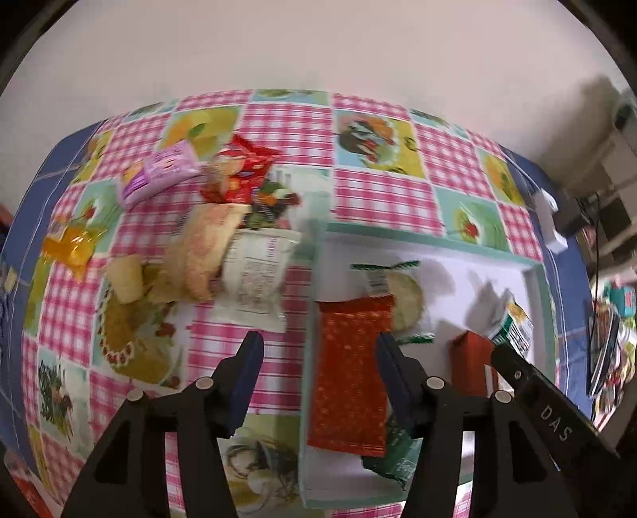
### Looking at this photo, what's the depth of the white packet near (255, 279)?
roughly 189 mm

### Tell which is farther away: point (333, 481) or point (458, 172).
point (458, 172)

### Which is more close to camera, the orange-red dotted packet near (350, 378) or point (184, 403)?
point (184, 403)

### How far off is point (485, 162) from whoever took this picture?
roughly 313 mm

### Which one is closer up, point (110, 240) or point (469, 340)?
point (469, 340)

### what's the real distance the white packet near (255, 279) to the orange-red dotted packet near (350, 378)
roughly 104 mm

### What depth would a depth sensor at the camera report for point (142, 218)?
roughly 218 mm

